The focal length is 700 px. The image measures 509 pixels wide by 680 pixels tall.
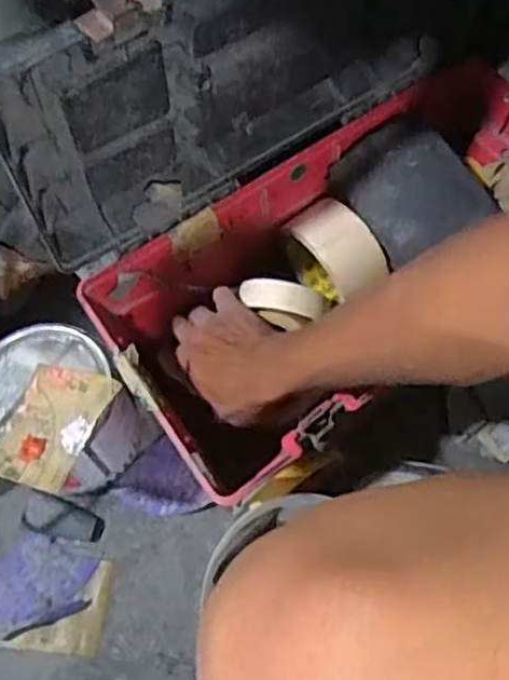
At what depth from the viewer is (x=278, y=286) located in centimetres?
58.7

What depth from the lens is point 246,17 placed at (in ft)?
1.379

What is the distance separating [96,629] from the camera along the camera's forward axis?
589mm

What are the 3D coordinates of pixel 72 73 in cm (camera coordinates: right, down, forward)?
(-10.3, -15.0, 38.5)

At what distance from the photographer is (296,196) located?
1.964ft

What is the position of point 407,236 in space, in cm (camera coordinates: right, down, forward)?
(12.7, -8.6, 56.9)

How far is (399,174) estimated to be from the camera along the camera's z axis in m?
0.567

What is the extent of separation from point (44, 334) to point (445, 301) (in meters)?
0.312

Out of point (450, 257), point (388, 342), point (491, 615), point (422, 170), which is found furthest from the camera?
point (422, 170)

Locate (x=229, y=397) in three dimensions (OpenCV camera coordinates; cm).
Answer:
(-1.8, 4.1, 52.9)

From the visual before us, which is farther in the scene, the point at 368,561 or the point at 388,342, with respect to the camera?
the point at 388,342

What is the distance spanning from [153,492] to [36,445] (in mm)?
144

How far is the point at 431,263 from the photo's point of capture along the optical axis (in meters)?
0.357

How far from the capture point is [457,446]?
0.650m

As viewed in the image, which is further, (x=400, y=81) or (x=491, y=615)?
(x=400, y=81)

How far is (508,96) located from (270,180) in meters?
0.243

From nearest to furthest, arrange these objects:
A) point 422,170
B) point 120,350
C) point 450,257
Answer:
point 450,257, point 120,350, point 422,170

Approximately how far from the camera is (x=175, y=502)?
0.615m

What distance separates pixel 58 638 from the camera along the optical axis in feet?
1.917

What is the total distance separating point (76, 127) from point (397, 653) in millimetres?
340

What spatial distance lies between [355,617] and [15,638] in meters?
0.480

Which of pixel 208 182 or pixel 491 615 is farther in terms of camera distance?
pixel 208 182

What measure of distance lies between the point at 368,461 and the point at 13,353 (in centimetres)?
32.7
